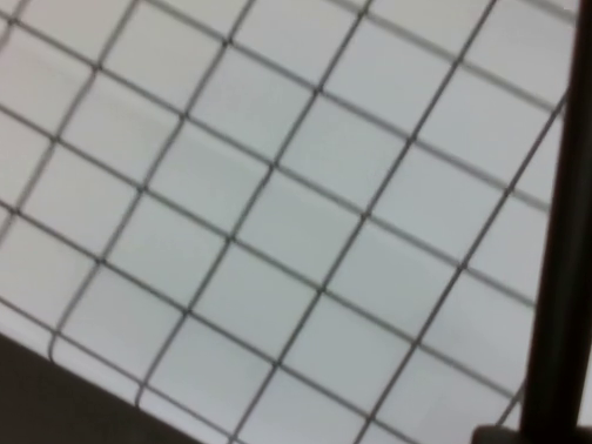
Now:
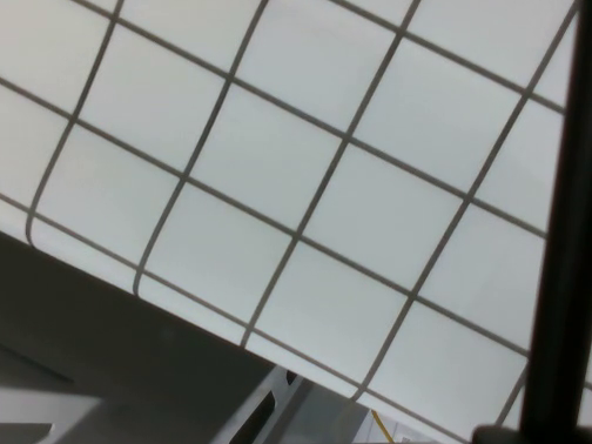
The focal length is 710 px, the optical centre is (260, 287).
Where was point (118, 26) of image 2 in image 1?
[145, 193]
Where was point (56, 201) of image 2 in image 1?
[79, 325]
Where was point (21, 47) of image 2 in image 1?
[66, 203]
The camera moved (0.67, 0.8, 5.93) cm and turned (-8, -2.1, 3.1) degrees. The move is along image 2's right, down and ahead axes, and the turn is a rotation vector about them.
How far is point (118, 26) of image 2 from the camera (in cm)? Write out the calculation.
Match in image 1: (145, 193)
Lens distortion: small
Without the rotation = (145, 193) rotated by (8, 2.1, -3.1) degrees = (161, 96)
Shift in y = 96 - 26 = 70 px
Pixels from centre = 96 - 287 = -191 px
Depth = (focal length × move down - pixels from centre × move ahead) / shift = (710 × 0.8 - (-191) × 5.93) / 70 = (568 - (-1132.63)) / 70 = 1700.63 / 70 = 24.3 cm
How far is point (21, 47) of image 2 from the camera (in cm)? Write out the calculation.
Match in image 1: (66, 203)
Lens distortion: small
Without the rotation = (66, 203) rotated by (8, 2.1, -3.1) degrees = (82, 112)
Shift in y = 112 - 47 = 65 px
Pixels from centre = 112 - 287 = -175 px
Depth = (focal length × move down - pixels from centre × move ahead) / shift = (710 × 0.8 - (-175) × 5.93) / 65 = (568 - (-1037.75)) / 65 = 1605.75 / 65 = 24.7 cm
